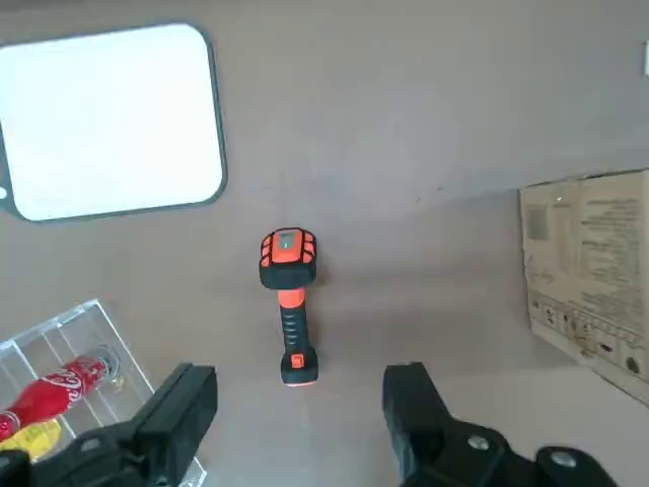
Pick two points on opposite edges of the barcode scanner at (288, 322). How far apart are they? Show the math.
Physical span ≈ 19.9 cm
Opposite edges: (287, 228), (289, 385)
Span in the image = sqrt((289 - 287)^2 + (385 - 228)^2) = 157 px
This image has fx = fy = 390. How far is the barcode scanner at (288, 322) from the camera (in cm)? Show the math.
Distance from the camera = focal length * physical span / span in the image = 390 * 19.9 / 157 = 49.4 cm
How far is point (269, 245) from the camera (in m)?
0.493
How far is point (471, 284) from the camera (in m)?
0.543
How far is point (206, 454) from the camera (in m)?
0.587
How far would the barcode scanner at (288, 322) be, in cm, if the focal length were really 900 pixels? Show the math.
Distance from the camera = focal length * physical span / span in the image = 900 * 19.9 / 157 = 114.1 cm
